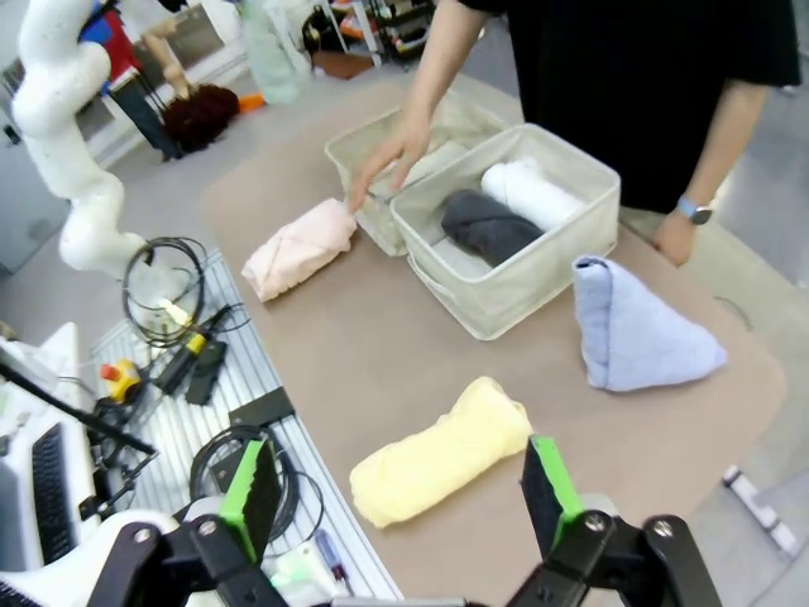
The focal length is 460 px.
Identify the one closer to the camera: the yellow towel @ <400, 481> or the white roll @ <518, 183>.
The yellow towel
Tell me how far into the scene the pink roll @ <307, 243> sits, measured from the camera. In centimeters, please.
76.3 cm
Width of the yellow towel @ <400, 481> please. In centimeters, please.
8.0 cm
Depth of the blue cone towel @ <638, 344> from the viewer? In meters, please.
0.492 m
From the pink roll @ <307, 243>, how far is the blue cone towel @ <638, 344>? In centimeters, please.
54.0 cm
